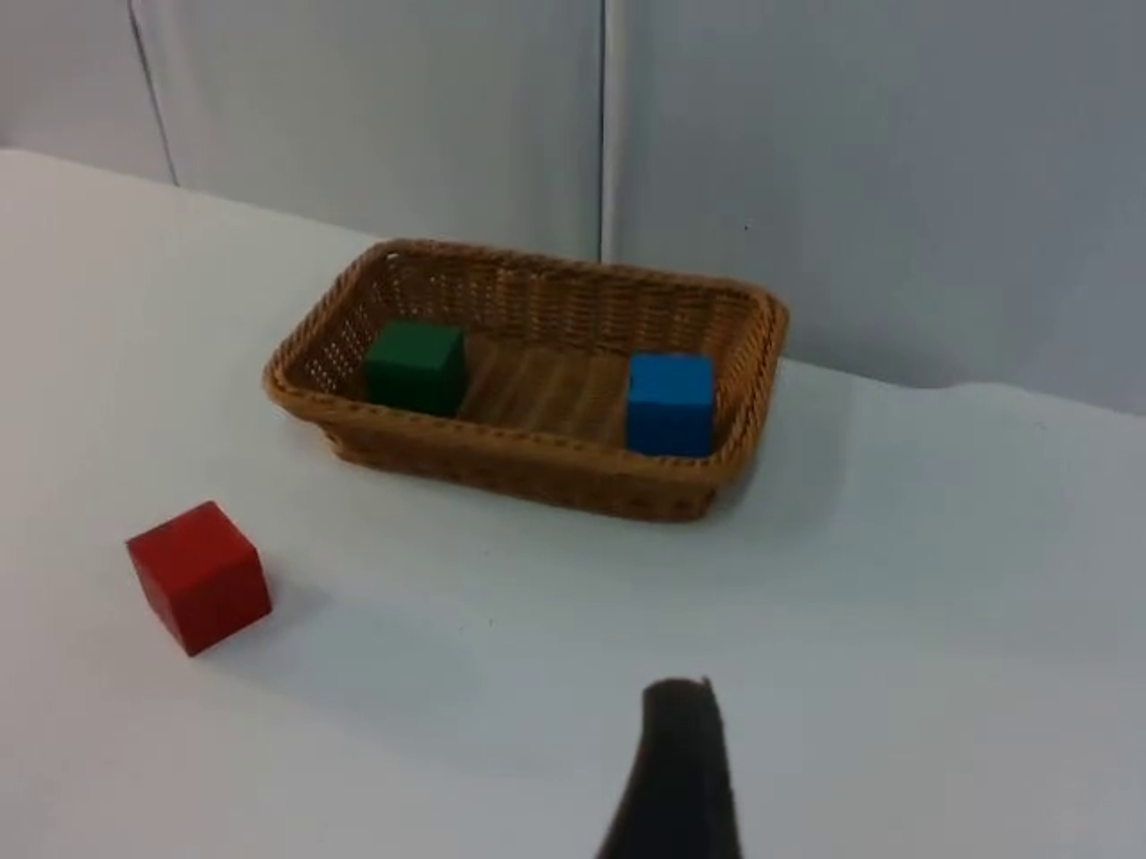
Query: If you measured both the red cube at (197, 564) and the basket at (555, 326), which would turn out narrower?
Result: the red cube
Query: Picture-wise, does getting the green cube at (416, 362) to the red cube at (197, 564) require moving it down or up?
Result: down
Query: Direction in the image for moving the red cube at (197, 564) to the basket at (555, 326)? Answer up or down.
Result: up
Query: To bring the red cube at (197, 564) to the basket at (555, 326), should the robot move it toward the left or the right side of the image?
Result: right
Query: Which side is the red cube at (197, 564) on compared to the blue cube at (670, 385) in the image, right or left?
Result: left
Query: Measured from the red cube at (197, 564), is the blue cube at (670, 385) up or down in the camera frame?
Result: up
